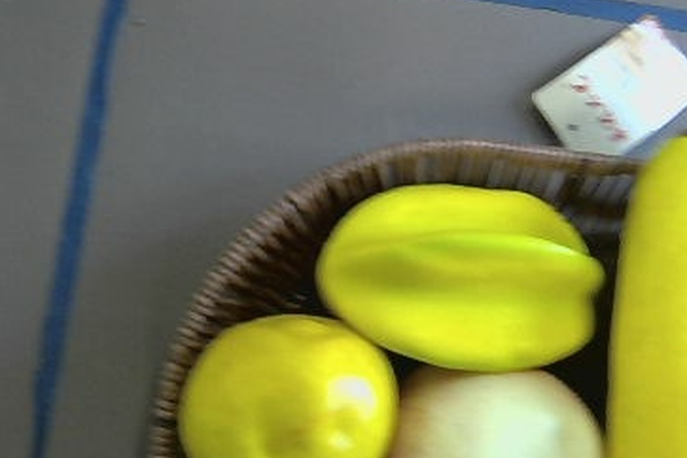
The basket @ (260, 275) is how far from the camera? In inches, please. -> About 13.1 in.
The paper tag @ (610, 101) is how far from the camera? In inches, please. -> About 15.0 in.
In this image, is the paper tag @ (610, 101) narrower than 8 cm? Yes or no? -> Yes.
